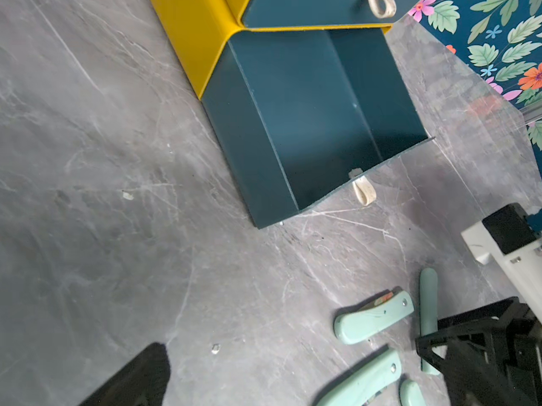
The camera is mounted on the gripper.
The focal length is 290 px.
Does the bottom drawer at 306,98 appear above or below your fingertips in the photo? Above
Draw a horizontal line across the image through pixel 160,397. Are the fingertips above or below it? Above
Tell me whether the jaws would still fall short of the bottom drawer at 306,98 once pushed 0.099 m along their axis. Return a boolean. True
